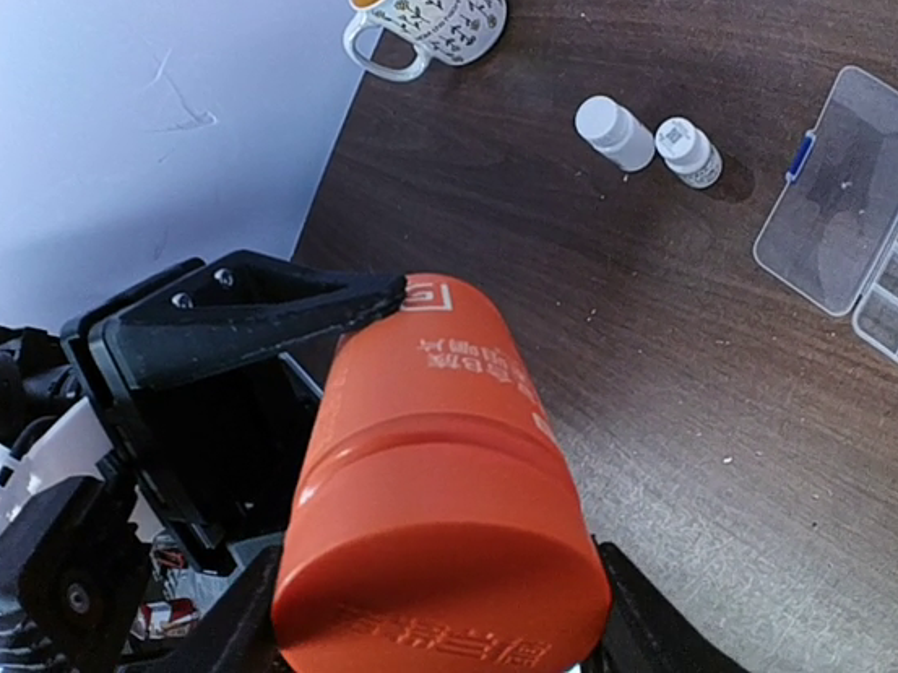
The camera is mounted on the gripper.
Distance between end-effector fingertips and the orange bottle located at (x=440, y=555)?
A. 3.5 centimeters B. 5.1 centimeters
A.
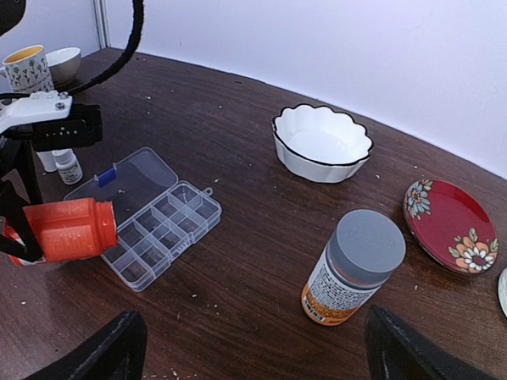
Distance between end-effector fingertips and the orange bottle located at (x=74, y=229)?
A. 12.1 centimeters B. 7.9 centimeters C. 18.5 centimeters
C.
